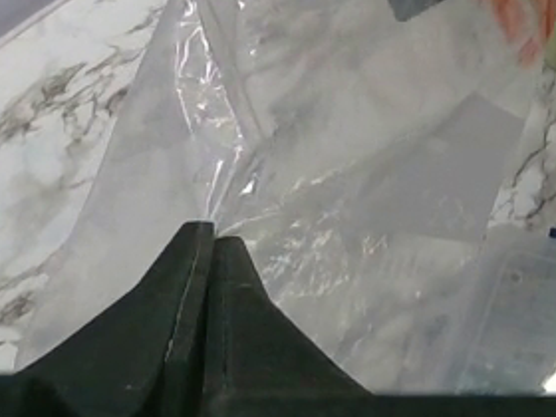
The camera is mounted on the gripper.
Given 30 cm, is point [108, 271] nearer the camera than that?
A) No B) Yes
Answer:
A
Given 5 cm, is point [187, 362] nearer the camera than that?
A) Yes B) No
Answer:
B
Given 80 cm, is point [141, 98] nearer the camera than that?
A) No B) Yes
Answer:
B
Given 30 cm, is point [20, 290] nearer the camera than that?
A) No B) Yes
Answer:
A
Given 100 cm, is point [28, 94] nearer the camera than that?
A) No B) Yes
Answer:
B
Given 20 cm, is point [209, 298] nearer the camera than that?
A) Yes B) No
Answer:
A
